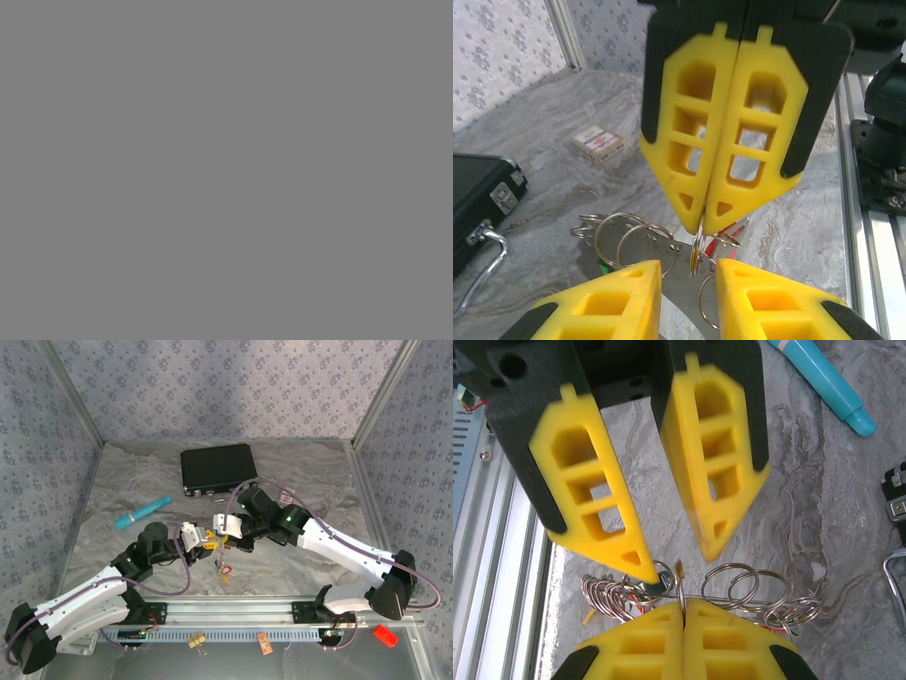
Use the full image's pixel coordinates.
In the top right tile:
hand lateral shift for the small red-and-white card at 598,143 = left: 147 millimetres
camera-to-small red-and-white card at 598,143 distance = 465 millimetres
